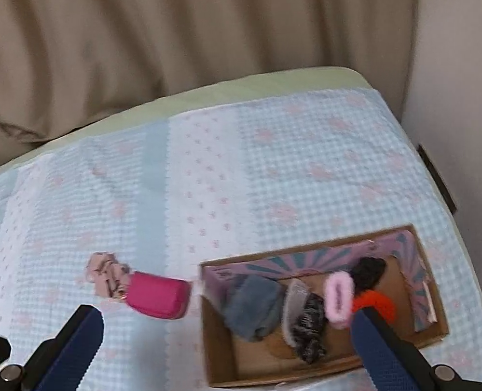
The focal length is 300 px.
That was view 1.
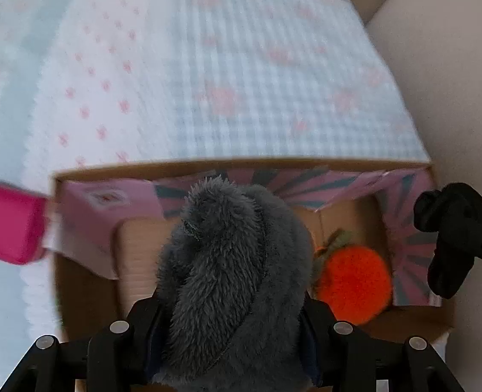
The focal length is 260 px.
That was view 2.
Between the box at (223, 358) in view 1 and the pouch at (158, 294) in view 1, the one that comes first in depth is the box.
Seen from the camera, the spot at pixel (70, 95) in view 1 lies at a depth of 75 centimetres.
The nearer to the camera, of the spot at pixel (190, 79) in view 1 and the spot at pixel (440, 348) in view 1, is the spot at pixel (440, 348) in view 1.
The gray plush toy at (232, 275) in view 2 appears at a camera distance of 8 centimetres.
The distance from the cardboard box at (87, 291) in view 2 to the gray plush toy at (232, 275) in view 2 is 13 centimetres.
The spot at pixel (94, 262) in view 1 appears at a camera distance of 51 centimetres.
